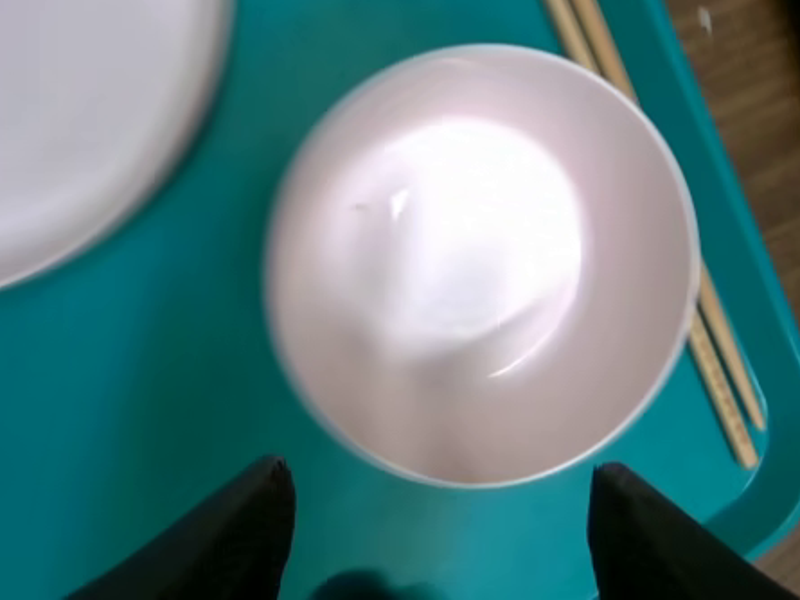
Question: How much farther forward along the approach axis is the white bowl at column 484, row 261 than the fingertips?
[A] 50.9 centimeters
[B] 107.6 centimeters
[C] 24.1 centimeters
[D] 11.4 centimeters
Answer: [D] 11.4 centimeters

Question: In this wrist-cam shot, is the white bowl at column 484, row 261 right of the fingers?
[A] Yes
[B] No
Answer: [A] Yes

